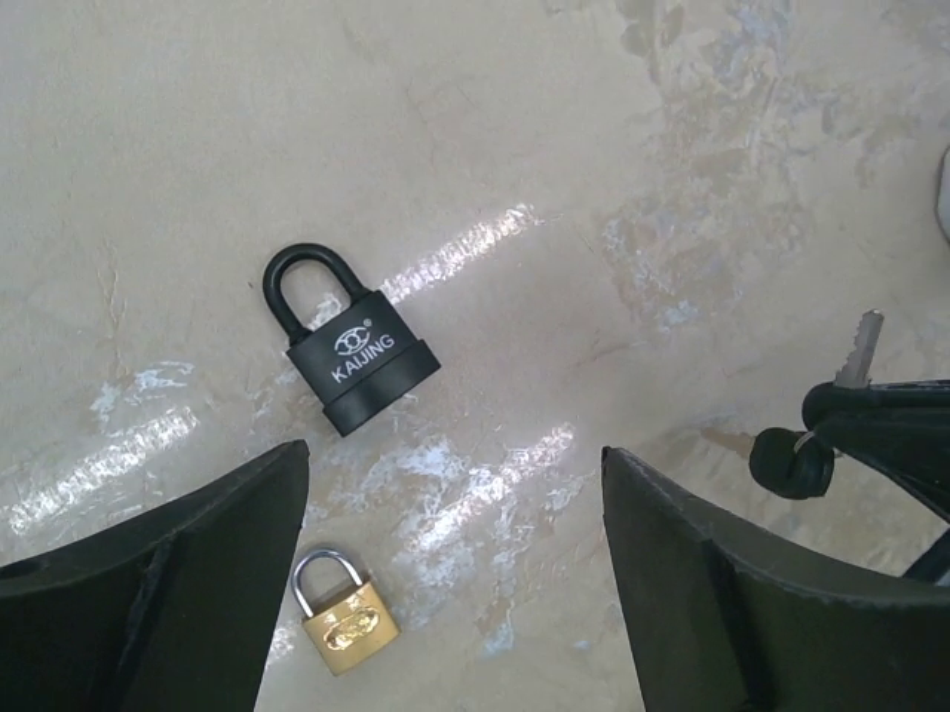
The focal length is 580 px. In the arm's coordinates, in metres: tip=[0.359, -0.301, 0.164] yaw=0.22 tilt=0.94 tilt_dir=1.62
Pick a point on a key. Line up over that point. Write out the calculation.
Key: at (852, 377)
Going straight down, the gripper lands at: (398, 430)
Gap right in the image ≈ 0.151 m
Gap up in the image ≈ 0.023 m
Image right, in the arm's axes = (cos(yaw), sin(yaw)) = (cos(0.22), sin(0.22)) = (0.976, 0.218)
Image up, in the arm's axes = (-sin(yaw), cos(yaw)) = (-0.218, 0.976)
Move = gap right × image right + gap up × image up = 0.151 × (0.976, 0.218) + 0.023 × (-0.218, 0.976) = (0.142, 0.055) m
Goal = tip + move = (0.359, -0.301) + (0.142, 0.055) = (0.501, -0.246) m
Length of the move = √(0.142² + 0.055²) = 0.152 m
Lined up before the move (within 0.02 m)? 0.152 ≥ 0.02, so no
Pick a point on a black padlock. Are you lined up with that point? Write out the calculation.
Black padlock: at (364, 359)
Going straight down, the gripper lands at: (398, 430)
Gap right in the image ≈ -0.018 m
Gap up in the image ≈ 0.033 m
Image right, in the arm's axes = (cos(yaw), sin(yaw)) = (cos(0.22), sin(0.22)) = (0.976, 0.218)
Image up, in the arm's axes = (-sin(yaw), cos(yaw)) = (-0.218, 0.976)
Move = gap right × image right + gap up × image up = -0.018 × (0.976, 0.218) + 0.033 × (-0.218, 0.976) = (-0.025, 0.028) m
Goal = tip + move = (0.359, -0.301) + (-0.025, 0.028) = (0.334, -0.273) m
Length of the move = √((-0.025)² + 0.028²) = 0.038 m
Lined up (within 0.02 m)? 0.038 ≥ 0.02, so no
